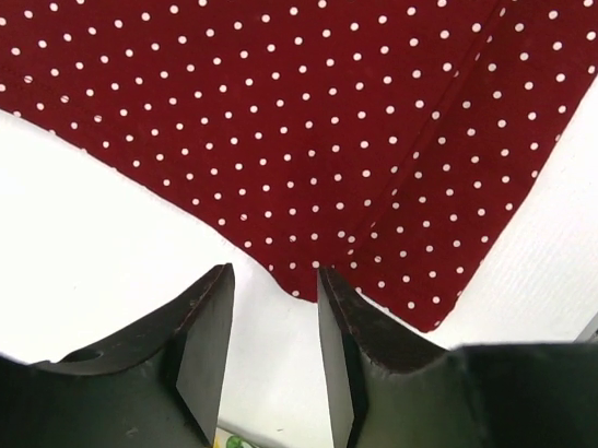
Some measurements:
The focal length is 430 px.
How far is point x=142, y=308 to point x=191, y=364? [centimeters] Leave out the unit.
16.0

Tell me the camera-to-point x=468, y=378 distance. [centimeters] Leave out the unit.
3.4

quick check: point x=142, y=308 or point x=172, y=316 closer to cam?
point x=172, y=316

